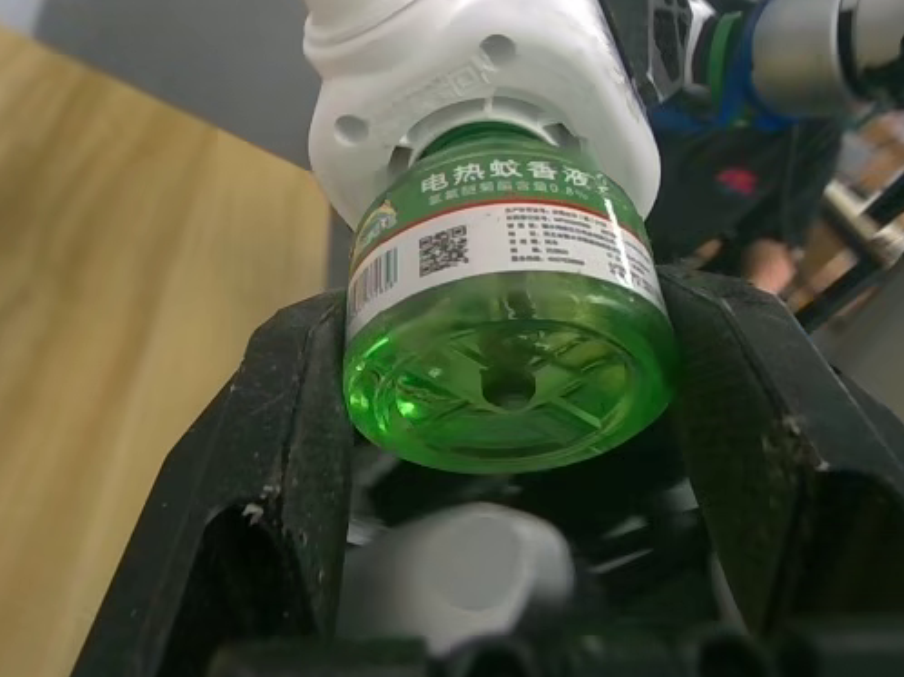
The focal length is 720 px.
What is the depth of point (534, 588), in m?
0.35
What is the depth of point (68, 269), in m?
0.41
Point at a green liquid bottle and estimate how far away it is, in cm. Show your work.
Pixel: (512, 347)
Edges: (348, 291), (663, 308)
Span in the image = sqrt((663 - 348)**2 + (308 - 291)**2) = 315 px
Real span ~ 3.9 cm
Distance from the camera = focal length * real span / span in the image = 720 * 3.9 / 315 = 8.9 cm
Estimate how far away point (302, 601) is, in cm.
6.4
